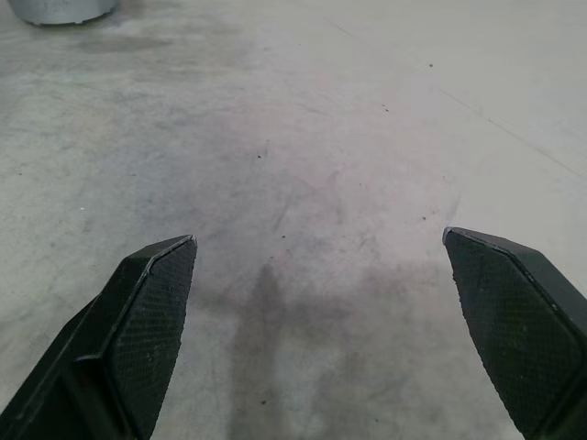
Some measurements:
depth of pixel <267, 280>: 6 in
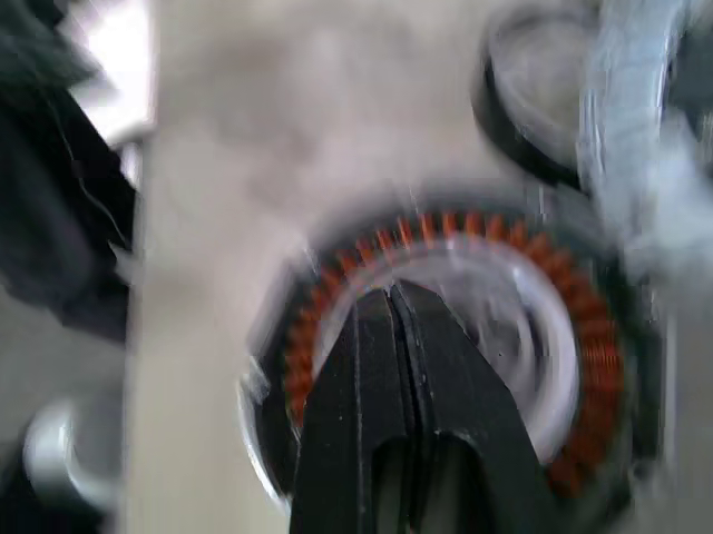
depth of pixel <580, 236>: 4 in
